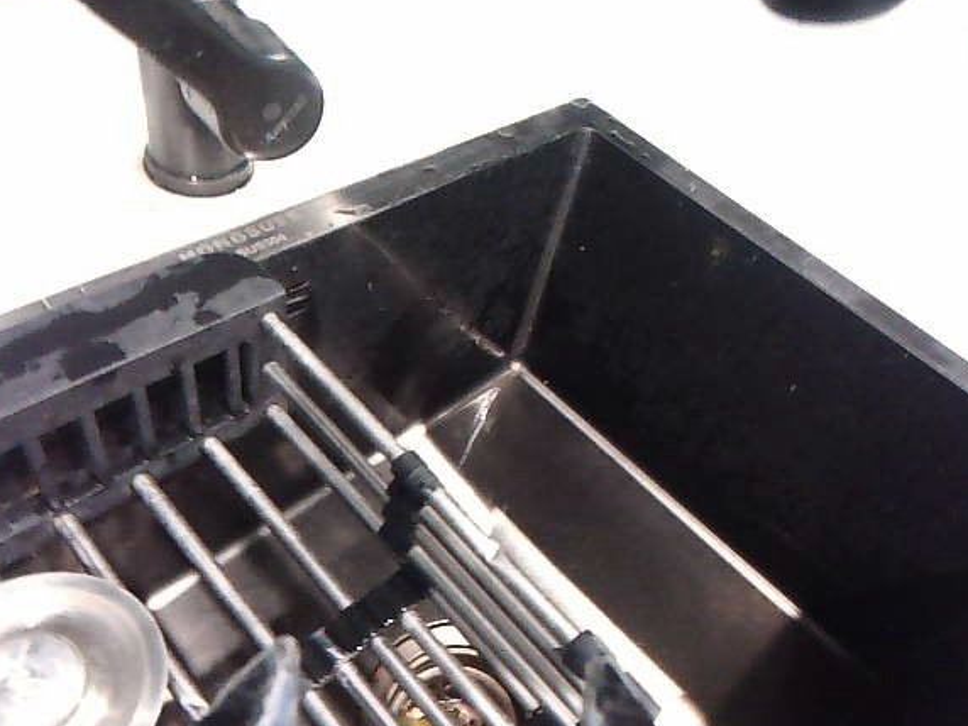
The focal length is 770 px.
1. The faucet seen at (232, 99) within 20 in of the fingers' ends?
yes
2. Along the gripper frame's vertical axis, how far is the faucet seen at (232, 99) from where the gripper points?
1.2 in up
